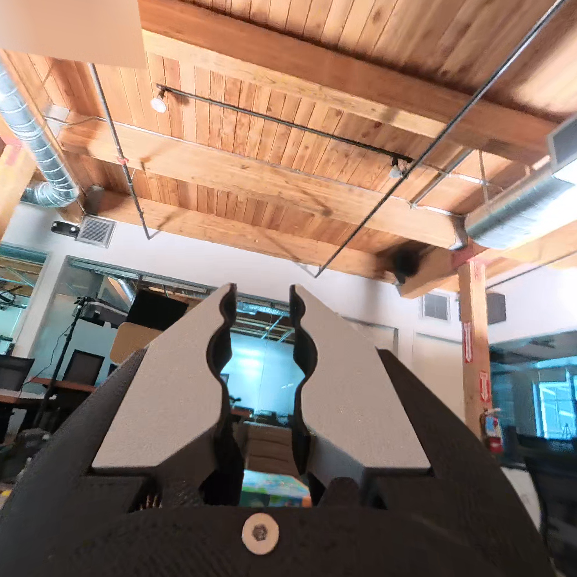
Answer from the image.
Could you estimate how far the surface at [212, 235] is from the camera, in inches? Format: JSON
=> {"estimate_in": 174.5}
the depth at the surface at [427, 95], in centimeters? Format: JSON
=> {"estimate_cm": 255.8}
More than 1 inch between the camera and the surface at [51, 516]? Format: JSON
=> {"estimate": true}
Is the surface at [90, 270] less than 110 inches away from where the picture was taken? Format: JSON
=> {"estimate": false}
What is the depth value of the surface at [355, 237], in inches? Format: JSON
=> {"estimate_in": 182.2}
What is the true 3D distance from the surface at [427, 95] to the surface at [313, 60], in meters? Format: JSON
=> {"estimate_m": 0.881}
